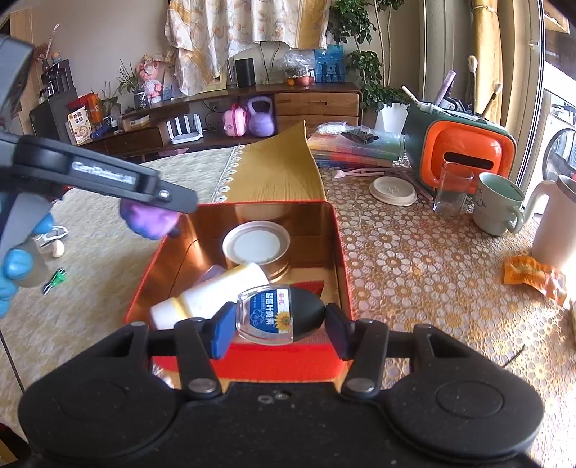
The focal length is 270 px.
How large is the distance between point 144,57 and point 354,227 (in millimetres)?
2176

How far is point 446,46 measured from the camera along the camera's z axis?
95.9 centimetres

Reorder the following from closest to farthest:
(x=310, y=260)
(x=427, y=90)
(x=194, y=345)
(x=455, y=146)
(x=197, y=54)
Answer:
(x=194, y=345) → (x=310, y=260) → (x=455, y=146) → (x=427, y=90) → (x=197, y=54)

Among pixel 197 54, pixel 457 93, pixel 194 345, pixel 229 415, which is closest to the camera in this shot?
pixel 229 415

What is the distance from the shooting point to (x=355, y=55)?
4.370 feet

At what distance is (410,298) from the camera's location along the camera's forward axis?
266 millimetres

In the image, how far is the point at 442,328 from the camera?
0.762ft

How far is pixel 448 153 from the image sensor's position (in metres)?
0.36

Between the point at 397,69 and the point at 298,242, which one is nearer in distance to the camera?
the point at 298,242

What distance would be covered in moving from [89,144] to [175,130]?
0.84 metres

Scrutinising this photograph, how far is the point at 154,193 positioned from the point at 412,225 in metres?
0.34

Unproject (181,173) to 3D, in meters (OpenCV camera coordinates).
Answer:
(-0.222, -0.159, 0.544)

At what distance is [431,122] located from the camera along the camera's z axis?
0.34 metres

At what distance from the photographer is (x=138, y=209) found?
0.18 meters

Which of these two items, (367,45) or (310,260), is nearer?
(310,260)

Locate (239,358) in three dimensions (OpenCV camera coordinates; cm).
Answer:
(-3.2, 8.1, 18.0)

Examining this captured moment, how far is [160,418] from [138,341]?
0.118 feet

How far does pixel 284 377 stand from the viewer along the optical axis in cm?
20.3

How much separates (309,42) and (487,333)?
1768mm

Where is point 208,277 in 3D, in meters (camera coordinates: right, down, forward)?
(-0.080, 0.033, 0.278)

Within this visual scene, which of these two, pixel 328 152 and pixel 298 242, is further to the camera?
pixel 328 152

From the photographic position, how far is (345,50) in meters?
1.39

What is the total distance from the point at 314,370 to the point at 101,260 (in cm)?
34.9
